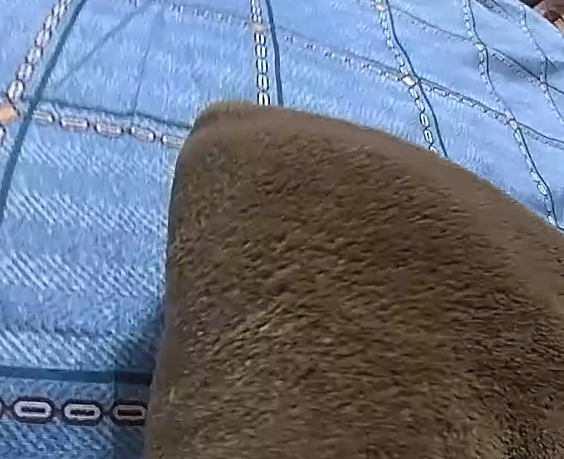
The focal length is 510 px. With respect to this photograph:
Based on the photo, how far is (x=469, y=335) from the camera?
117 millimetres

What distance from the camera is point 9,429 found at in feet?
0.45

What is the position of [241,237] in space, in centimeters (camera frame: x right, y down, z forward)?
(-0.9, 0.2, 11.8)

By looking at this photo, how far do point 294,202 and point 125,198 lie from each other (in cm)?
11.6

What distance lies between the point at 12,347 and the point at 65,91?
0.464ft

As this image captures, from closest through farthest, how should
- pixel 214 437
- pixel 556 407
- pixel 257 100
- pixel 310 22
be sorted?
pixel 214 437
pixel 556 407
pixel 257 100
pixel 310 22

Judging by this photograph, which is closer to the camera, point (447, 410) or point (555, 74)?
point (447, 410)

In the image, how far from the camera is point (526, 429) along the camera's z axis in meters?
0.11

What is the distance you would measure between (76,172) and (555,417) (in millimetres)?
204

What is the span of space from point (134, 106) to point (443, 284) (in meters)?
0.19

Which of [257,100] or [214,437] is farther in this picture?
[257,100]

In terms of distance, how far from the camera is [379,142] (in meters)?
0.15

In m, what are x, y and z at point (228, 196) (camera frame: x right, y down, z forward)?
(-0.013, -0.008, 0.125)

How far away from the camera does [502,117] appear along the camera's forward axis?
47.7 cm

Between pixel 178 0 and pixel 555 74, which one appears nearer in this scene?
pixel 178 0

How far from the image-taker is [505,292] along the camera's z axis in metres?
0.12

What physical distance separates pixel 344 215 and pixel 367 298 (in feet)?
0.07

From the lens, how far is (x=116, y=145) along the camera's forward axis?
23.5cm

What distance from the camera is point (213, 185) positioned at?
12.8 cm

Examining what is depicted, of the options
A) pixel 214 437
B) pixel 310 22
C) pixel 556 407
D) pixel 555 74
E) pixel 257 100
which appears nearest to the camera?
pixel 214 437

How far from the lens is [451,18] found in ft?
1.84

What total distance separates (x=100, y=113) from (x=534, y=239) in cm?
20.3

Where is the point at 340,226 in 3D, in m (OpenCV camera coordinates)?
(0.014, -0.001, 0.124)
